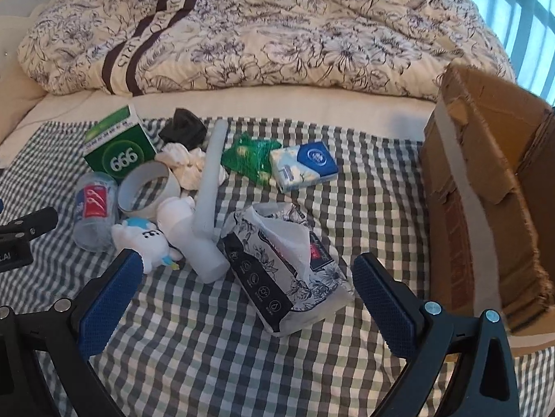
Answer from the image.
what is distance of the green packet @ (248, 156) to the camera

31.2 centimetres

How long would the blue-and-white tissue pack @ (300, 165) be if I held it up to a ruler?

7.8 centimetres

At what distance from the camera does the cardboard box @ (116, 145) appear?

29.8 centimetres

